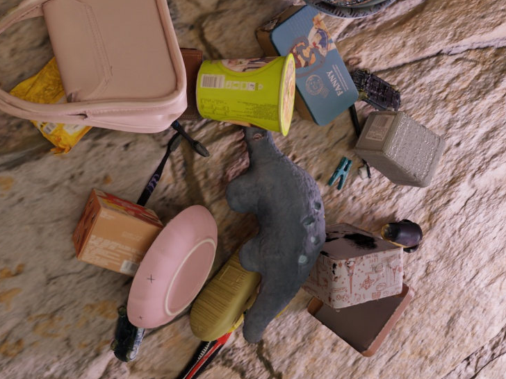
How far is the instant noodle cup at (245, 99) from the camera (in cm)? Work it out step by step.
Edge pixels: (195, 93), (295, 93)
Physical span ~ 13.7 cm
Span in the image = 295 - 195 = 100 px
Focal length ~ 640 px
Depth = focal length * physical span / span in the image = 640 * 13.7 / 100 = 87.7 cm
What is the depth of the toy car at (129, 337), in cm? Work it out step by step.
Edge pixels: (125, 306), (115, 356)
Physical span ~ 7.7 cm
Span in the image = sqrt((125 - 115)**2 + (356 - 306)**2) = 51 px
Depth = focal length * physical span / span in the image = 640 * 7.7 / 51 = 96.6 cm
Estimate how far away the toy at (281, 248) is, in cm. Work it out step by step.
Edge pixels: (244, 127), (269, 324)
Physical span ~ 28.9 cm
Span in the image = sqrt((269 - 244)**2 + (324 - 127)**2) = 199 px
Depth = focal length * physical span / span in the image = 640 * 28.9 / 199 = 92.9 cm
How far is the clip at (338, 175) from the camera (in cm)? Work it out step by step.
Edge pixels: (346, 157), (330, 186)
Physical span ~ 5.5 cm
Span in the image = sqrt((346 - 330)**2 + (186 - 157)**2) = 33 px
Depth = focal length * physical span / span in the image = 640 * 5.5 / 33 = 106.7 cm
